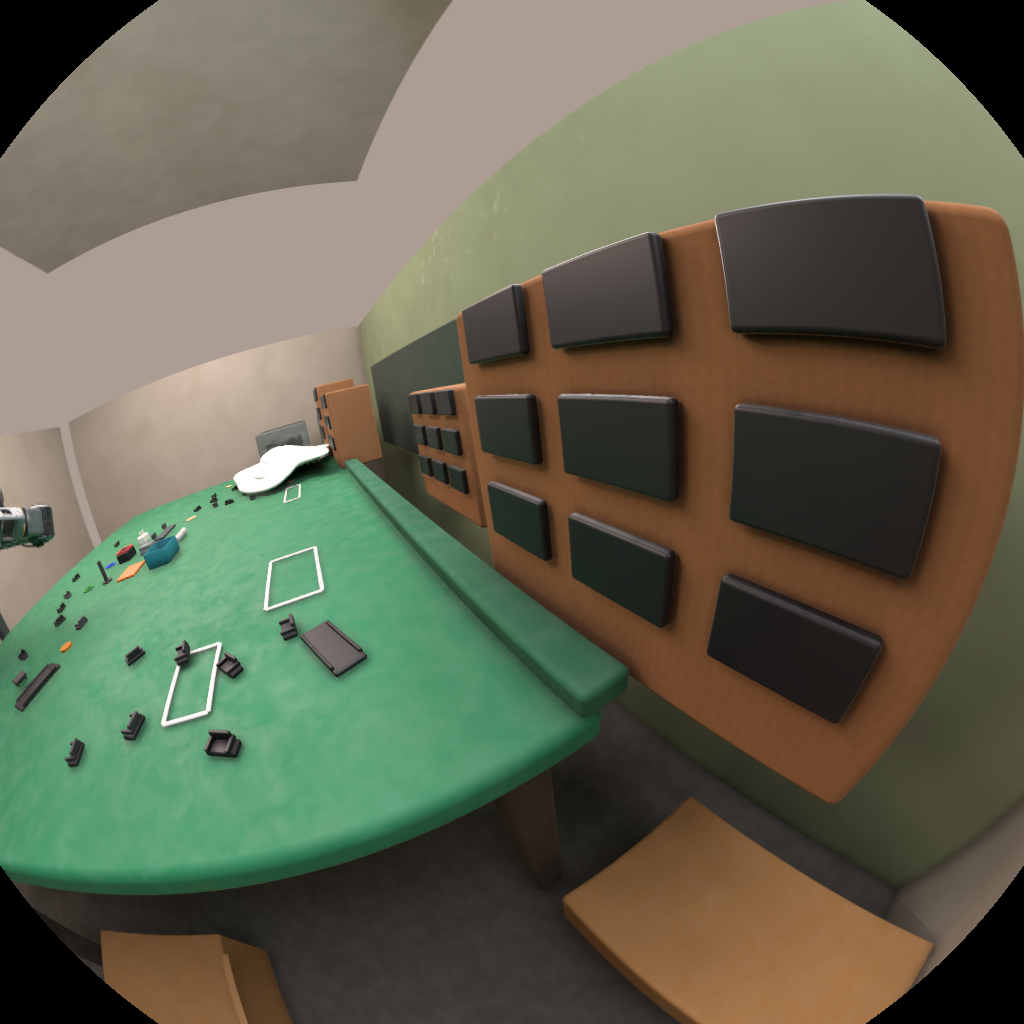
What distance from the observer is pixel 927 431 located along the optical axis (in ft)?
0.288

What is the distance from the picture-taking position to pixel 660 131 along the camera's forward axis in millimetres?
394

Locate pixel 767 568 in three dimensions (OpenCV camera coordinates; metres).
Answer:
(0.153, 0.034, 0.186)

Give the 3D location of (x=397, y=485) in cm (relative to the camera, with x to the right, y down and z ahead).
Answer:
(-93.8, -21.7, 297.2)

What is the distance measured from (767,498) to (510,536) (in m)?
0.314

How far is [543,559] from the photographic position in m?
0.396

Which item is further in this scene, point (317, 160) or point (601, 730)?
point (317, 160)

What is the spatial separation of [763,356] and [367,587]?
596mm

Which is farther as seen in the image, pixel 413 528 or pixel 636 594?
pixel 413 528

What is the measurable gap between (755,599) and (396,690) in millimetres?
350

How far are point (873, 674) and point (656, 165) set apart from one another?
802 mm

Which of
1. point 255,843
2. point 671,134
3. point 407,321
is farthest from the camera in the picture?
point 407,321

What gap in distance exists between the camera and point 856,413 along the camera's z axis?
0.119 meters

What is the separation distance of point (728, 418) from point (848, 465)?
0.252 ft

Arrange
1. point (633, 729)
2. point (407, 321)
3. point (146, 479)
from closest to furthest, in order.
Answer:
point (633, 729)
point (407, 321)
point (146, 479)

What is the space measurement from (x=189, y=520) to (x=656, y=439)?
1763mm

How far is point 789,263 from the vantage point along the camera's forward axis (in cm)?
11.2

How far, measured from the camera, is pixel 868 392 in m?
0.110

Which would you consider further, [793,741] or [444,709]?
[444,709]

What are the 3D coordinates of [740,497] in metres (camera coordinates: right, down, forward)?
(0.127, -0.008, 0.182)

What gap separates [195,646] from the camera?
42.9 cm

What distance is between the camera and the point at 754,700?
20.9 cm

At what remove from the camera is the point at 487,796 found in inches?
10.19
